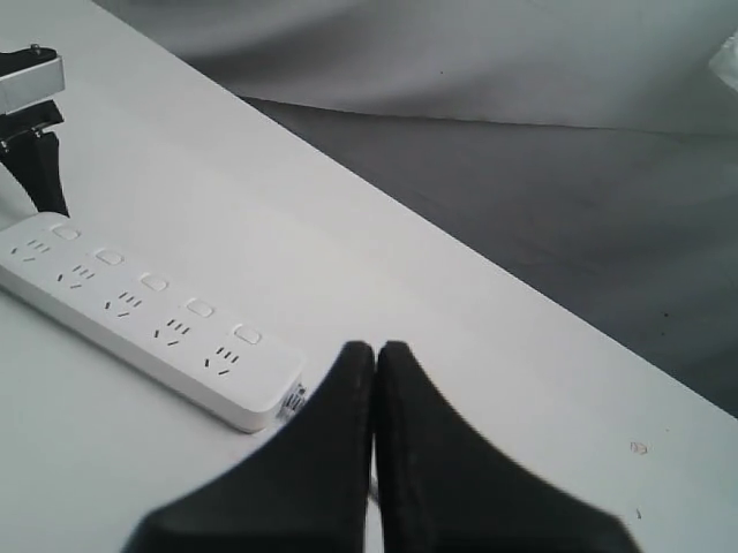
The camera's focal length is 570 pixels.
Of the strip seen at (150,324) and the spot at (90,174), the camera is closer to the strip seen at (150,324).
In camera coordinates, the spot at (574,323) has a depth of 649 mm.
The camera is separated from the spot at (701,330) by 945 mm.
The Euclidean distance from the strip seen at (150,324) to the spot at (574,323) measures 459 mm.
